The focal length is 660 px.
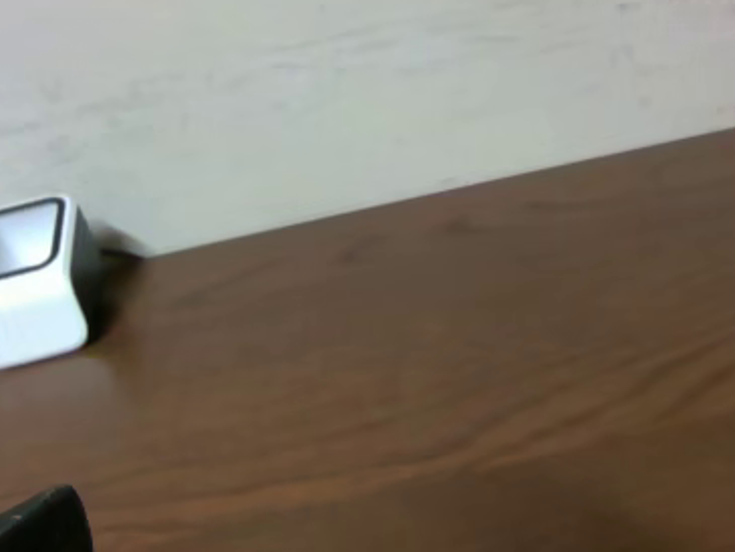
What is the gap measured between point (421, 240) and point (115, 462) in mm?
276

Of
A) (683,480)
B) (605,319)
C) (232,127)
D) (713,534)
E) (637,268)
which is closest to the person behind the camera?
(713,534)

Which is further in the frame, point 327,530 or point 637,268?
point 637,268

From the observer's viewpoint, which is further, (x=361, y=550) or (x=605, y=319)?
(x=605, y=319)

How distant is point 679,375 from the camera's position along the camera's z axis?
0.33 m

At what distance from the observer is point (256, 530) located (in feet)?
1.01

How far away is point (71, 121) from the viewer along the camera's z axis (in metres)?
0.56

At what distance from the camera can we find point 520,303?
42.0cm

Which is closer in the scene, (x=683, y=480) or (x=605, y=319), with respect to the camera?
(x=683, y=480)

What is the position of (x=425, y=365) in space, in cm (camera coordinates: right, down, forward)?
(3.5, 5.3, 38.6)

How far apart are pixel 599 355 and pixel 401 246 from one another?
0.679ft

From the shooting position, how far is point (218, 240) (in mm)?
619

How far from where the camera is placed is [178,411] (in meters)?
0.40

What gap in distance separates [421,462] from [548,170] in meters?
0.36

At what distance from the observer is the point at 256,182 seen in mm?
594

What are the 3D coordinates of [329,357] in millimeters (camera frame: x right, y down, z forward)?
(-24, 52, 417)

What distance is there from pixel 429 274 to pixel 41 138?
353mm

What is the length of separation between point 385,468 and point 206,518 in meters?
0.09

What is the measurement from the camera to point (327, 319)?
1.499 feet

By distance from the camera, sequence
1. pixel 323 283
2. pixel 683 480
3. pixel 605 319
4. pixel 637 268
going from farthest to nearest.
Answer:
1. pixel 323 283
2. pixel 637 268
3. pixel 605 319
4. pixel 683 480

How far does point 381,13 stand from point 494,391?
13.26 inches

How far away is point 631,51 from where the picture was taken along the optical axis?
55.7cm

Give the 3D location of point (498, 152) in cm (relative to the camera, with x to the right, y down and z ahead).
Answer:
(11.9, -11.2, 59.1)
